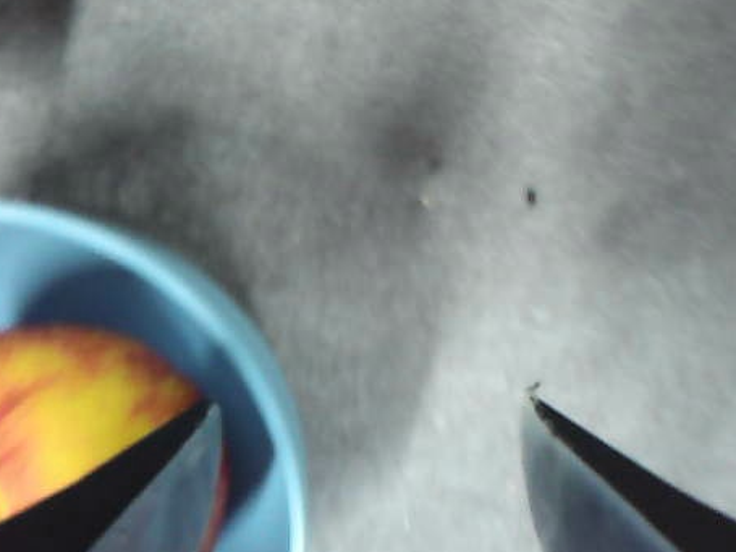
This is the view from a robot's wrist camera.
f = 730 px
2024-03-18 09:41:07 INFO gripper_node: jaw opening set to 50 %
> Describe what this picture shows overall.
A round blue container, cut off by the left edge of the view, holds a red and yellow fruit that looks like an apple or peach. It sits on a mottled grey surface with a few small dark specks. The two dark-edged tips of a gripper reach in from the bottom.
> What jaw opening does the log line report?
50 %
> Next, the distance between the surface at <49, 465> and the surface at <447, 182>. (in centimetres)
Roughly 10.5 centimeters.
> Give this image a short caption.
Red and yellow fruit in a blue bowl
> Work out how far the surface at <701, 162> is from the camera's viewpoint. (in centimetres)
That's 16.9 centimeters.
> Along the optical axis, what's the offset from the apple seen at <8, 407> to the surface at <447, 182>? (in centimetres)
It's 4.4 centimeters deeper.
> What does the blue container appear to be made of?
Probably plastic
